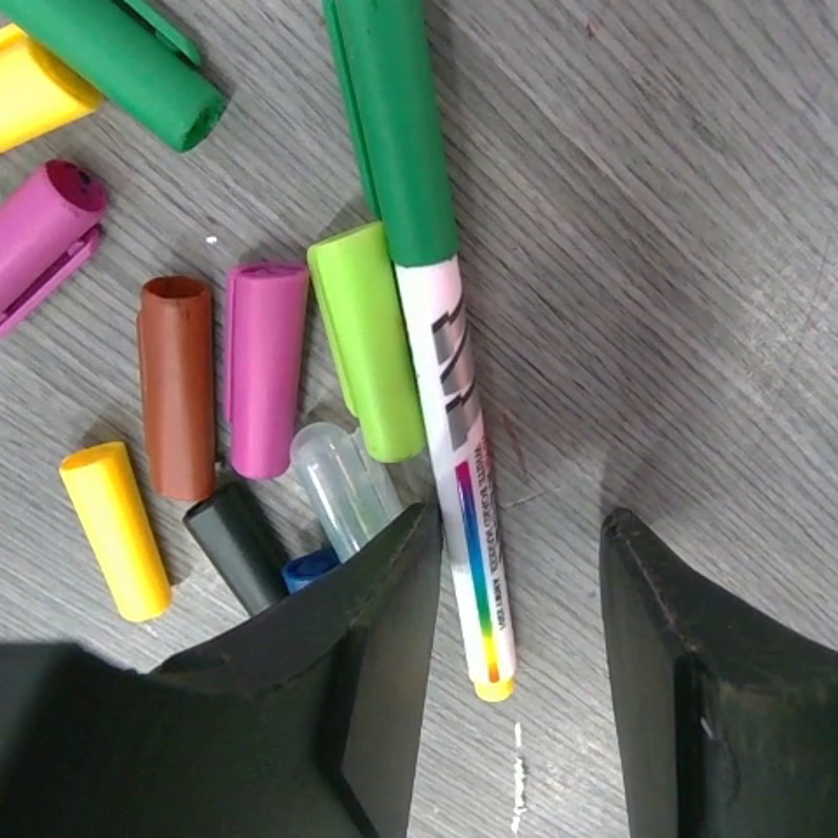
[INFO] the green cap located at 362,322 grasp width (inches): 0.5
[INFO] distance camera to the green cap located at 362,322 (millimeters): 121
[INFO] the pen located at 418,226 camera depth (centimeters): 11.2
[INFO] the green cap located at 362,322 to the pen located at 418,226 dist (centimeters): 1.9
